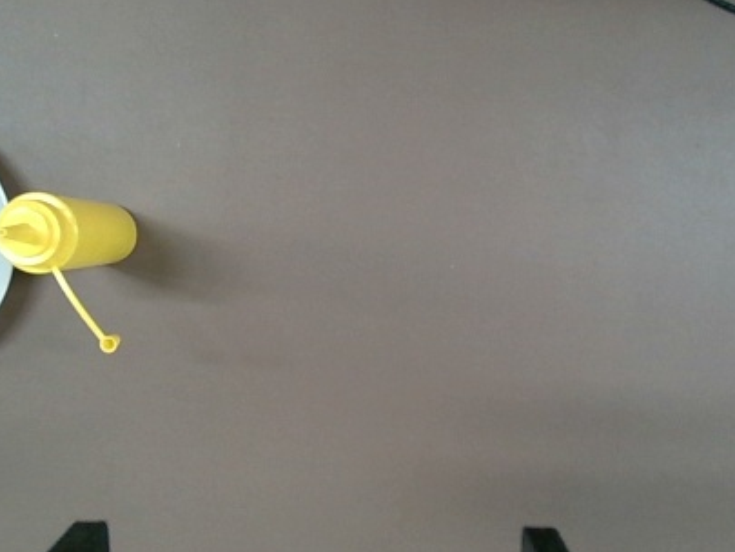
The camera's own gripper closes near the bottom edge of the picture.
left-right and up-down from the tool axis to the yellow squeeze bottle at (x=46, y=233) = Left 17.1 centimetres and up 6.2 centimetres
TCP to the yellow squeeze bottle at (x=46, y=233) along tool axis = 24.7 centimetres
